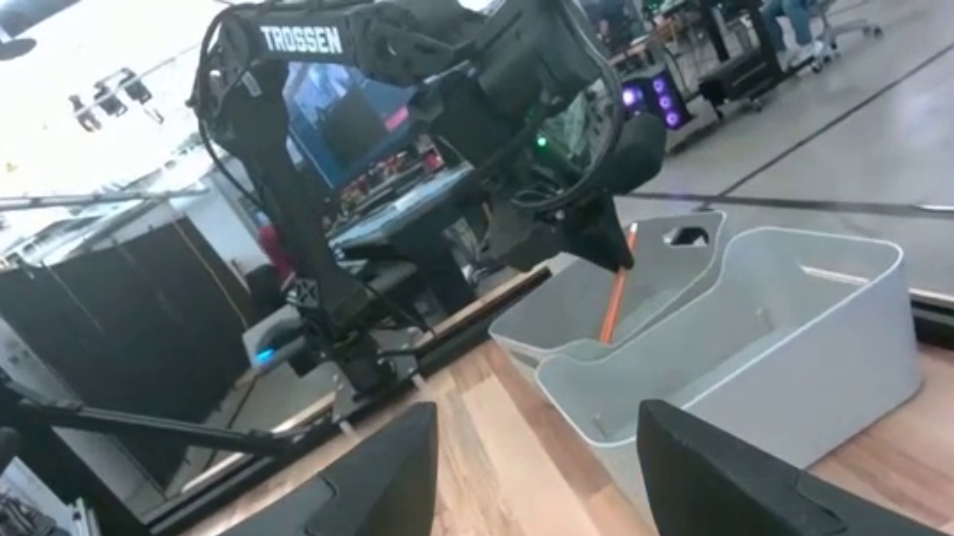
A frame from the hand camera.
- fingertip distance (the orange pencil located at column 613, row 310) (m): 0.428
- the bin located at column 783, row 356 fingertip range (m): 0.222
